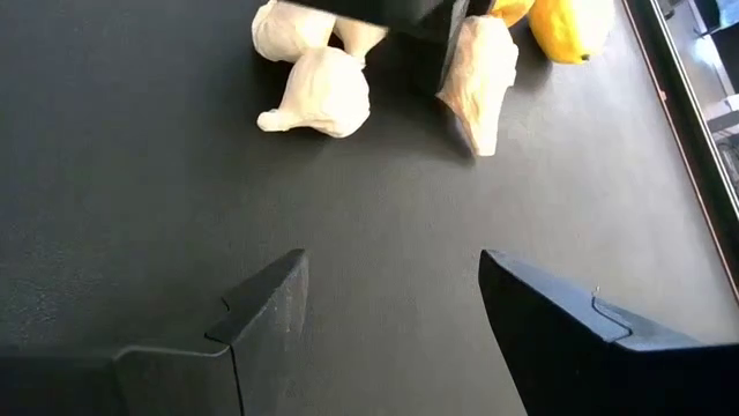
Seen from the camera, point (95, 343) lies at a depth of 4.1 inches.
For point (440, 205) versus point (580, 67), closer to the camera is point (440, 205).
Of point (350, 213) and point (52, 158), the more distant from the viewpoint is point (350, 213).
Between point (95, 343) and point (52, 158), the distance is 2.2 inches.
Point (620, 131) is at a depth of 12.3 inches.
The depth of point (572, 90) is 11.3 inches.
